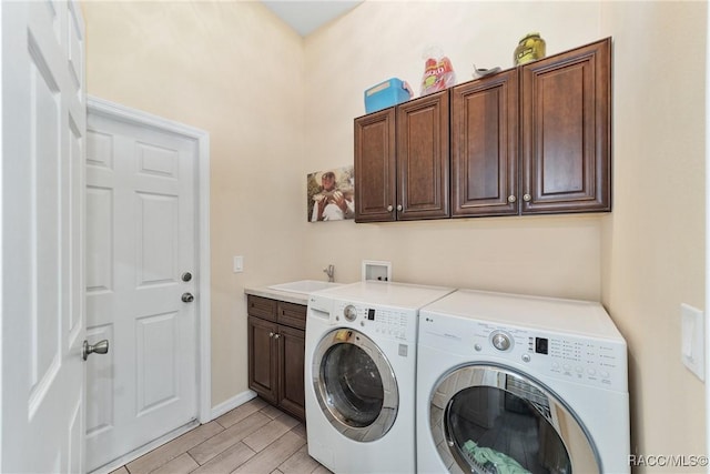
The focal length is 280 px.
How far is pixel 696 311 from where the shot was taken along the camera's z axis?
0.53 metres

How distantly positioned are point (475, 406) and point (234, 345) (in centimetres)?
178

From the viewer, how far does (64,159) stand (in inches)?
30.1

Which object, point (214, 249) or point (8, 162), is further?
point (214, 249)

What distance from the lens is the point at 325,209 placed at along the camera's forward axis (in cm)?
259

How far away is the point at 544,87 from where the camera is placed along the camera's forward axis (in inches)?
52.4

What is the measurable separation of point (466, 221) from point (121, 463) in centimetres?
251

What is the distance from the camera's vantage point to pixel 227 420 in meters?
2.03

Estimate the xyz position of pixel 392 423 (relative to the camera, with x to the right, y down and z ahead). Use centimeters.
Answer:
(17, 85, 130)

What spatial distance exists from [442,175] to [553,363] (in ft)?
3.41

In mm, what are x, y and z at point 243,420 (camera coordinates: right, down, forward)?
(-795, 1305, 2029)

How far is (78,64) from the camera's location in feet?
3.40

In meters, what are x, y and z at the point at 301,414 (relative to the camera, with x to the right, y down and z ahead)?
(-0.36, 1.18, 1.90)

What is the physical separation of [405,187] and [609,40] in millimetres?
1088

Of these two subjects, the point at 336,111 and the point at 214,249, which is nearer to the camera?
the point at 214,249

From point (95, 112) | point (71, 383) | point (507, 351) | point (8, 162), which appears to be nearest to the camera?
point (8, 162)

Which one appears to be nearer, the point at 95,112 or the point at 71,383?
the point at 71,383

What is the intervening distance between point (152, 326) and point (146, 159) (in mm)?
1057

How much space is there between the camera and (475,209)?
1.52m

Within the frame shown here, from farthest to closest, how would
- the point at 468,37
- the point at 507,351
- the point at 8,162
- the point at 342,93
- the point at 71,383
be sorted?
the point at 342,93
the point at 468,37
the point at 507,351
the point at 71,383
the point at 8,162

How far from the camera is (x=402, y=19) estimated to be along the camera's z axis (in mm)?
2178

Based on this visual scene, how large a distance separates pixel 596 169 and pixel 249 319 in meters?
2.36

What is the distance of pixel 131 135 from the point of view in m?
1.72
